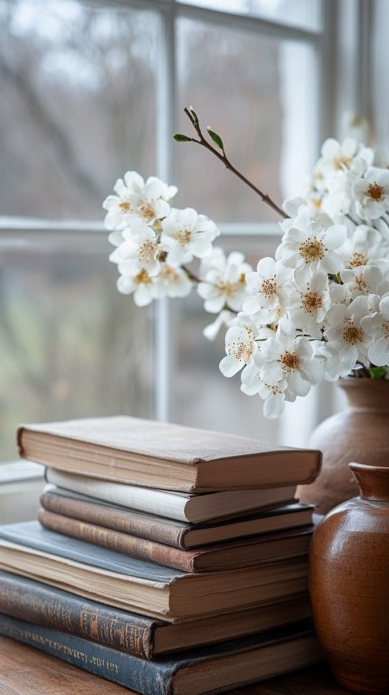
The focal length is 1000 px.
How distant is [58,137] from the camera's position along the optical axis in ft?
4.42

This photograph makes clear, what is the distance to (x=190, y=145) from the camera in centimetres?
145

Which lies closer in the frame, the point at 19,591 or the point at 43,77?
the point at 19,591

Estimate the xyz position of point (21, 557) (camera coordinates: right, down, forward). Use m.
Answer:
(-0.19, 0.23, 1.10)

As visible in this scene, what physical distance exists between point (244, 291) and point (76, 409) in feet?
1.16

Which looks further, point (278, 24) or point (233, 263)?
point (278, 24)

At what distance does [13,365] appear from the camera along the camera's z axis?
52.5 inches

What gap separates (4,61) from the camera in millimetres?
1284

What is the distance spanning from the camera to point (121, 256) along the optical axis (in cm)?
109

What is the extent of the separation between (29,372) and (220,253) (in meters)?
0.34

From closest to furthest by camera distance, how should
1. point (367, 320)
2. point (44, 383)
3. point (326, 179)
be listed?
point (367, 320) < point (326, 179) < point (44, 383)

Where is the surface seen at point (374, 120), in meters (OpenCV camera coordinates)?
(0.28, -0.35, 1.54)

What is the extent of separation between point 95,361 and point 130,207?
0.39 meters

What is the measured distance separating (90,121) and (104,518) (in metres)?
0.59

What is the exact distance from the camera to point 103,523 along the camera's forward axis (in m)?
1.05

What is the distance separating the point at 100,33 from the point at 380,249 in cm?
54

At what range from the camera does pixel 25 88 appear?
1306 mm

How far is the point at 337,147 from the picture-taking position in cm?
116

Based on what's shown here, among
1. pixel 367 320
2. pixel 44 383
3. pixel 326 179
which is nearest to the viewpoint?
pixel 367 320

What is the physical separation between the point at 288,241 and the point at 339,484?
1.00 feet

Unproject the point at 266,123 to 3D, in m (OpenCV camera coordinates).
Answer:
(0.11, -0.35, 1.55)

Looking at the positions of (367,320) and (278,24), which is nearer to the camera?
(367,320)

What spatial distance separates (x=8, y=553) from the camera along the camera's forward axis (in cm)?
111
